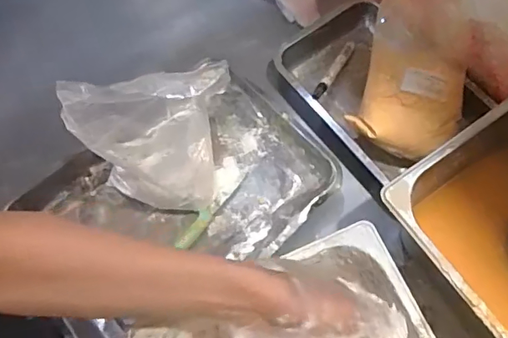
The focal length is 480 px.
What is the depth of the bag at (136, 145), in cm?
56.6
